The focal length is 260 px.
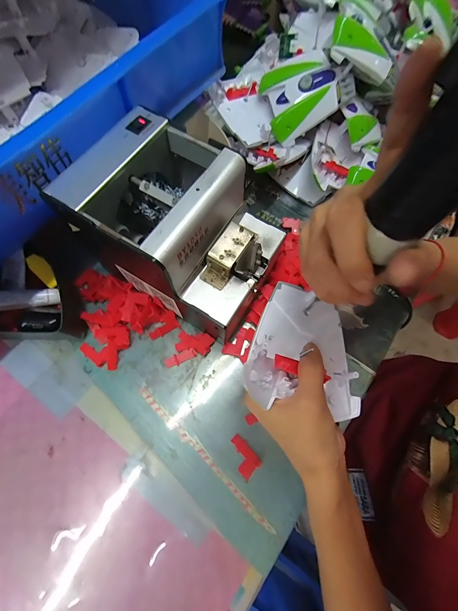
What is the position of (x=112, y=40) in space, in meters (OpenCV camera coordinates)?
(-0.133, -0.303, 0.301)

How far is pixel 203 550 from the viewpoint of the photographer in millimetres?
252

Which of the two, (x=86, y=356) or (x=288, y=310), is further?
(x=86, y=356)

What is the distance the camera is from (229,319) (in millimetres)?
322

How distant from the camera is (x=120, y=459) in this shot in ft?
0.897

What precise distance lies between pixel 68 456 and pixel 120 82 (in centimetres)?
36.4

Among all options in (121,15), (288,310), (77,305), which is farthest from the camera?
(121,15)

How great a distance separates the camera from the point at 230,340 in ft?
1.042

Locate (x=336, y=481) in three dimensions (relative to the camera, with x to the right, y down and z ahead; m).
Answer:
(0.077, 0.126, 0.189)

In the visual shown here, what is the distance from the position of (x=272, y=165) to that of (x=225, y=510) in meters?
0.389

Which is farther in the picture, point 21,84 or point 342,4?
point 342,4

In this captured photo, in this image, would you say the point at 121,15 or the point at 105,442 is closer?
the point at 105,442

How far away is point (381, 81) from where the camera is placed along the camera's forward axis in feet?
1.072

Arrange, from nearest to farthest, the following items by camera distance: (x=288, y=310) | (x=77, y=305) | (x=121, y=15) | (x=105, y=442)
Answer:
(x=288, y=310)
(x=105, y=442)
(x=77, y=305)
(x=121, y=15)

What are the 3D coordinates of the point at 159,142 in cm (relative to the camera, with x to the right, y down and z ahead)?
(-6.7, -15.7, 25.3)

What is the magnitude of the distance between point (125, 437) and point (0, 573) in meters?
0.147

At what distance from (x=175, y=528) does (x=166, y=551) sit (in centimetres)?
1.8

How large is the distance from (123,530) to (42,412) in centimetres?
14.6

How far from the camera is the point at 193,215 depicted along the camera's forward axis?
0.677ft

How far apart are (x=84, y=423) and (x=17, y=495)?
0.083 metres

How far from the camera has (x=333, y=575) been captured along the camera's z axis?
20.3cm

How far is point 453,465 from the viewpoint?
0.229 metres

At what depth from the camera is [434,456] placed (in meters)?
0.245
